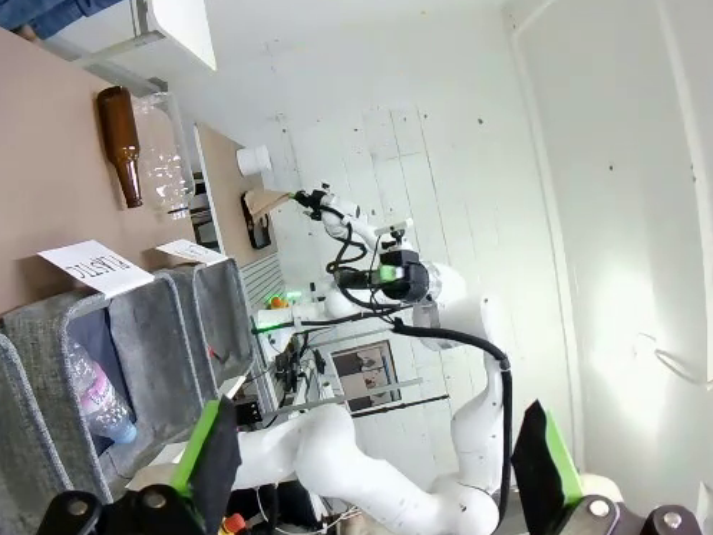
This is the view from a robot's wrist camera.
Determine whether the surface at (139,334) or the surface at (544,208) is closer to the camera.
A. the surface at (544,208)
B. the surface at (139,334)
B
Which has the lower depth value, the surface at (469,171) or the surface at (223,425)?
A. the surface at (469,171)
B. the surface at (223,425)
B
Please verify whether the lens is less than 400 centimeters from the surface at (347,91).
A. No
B. Yes
B
Estimate, in the real 3D scene, the distance from the surface at (223,425) to the surface at (544,208).
A. 216 centimeters
B. 331 centimeters
C. 508 centimeters
D. 778 centimeters
B
